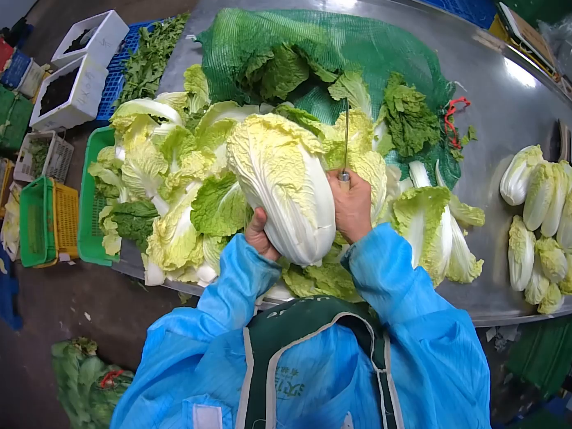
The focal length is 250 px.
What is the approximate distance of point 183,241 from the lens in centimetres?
52.0

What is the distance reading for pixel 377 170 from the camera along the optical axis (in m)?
0.47

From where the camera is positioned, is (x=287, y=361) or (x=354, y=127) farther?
(x=354, y=127)

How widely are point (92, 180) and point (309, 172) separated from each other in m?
1.00

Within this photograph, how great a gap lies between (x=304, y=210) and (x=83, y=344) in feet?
5.90

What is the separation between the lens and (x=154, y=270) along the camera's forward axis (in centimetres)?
53.1

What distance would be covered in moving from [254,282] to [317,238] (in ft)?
0.40

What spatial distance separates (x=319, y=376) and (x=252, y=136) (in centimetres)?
29.0

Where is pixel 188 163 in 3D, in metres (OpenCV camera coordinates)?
(-0.211, -0.112, 0.517)

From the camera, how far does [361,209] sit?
1.152 ft

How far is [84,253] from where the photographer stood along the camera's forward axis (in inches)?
30.28

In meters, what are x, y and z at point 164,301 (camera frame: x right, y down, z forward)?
(-0.683, 0.499, 1.262)

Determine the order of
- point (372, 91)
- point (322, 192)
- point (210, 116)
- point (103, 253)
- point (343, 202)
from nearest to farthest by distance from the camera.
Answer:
point (322, 192), point (343, 202), point (210, 116), point (372, 91), point (103, 253)

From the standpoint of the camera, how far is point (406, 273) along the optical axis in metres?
0.32

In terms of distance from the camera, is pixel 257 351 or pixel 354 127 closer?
pixel 257 351

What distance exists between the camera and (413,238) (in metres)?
0.54

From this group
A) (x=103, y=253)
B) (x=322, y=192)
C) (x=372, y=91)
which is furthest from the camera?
(x=103, y=253)

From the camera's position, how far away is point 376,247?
33.6 centimetres

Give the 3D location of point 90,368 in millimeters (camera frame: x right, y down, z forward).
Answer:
(-1091, 904, 915)

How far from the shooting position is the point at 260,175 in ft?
1.03

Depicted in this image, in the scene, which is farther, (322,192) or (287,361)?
(322,192)

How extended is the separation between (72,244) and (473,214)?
1.93 meters

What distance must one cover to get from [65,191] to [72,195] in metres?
0.12
